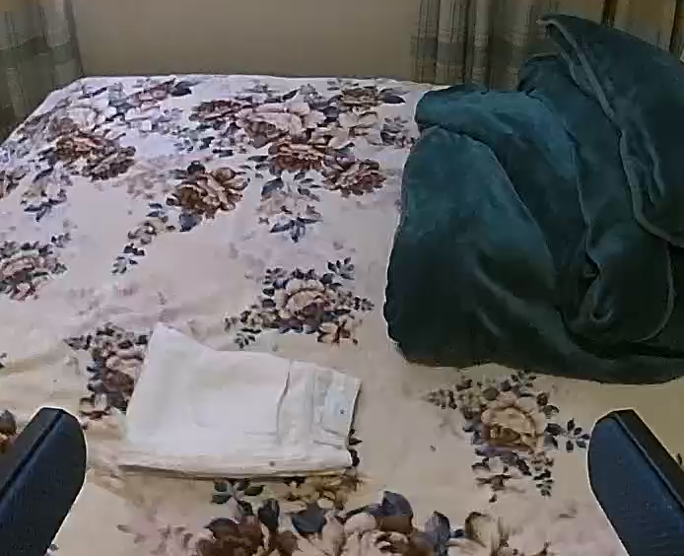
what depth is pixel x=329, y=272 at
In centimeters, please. 103.3
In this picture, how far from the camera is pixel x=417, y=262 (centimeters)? 86.3
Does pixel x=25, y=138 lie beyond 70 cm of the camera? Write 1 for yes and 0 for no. 1
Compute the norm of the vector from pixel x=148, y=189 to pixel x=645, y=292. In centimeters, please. 96.5
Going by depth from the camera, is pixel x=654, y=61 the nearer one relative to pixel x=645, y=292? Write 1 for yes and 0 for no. 0
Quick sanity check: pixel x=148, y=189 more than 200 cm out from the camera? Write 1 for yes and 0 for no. 0
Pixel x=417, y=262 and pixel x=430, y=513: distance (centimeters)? 35.1
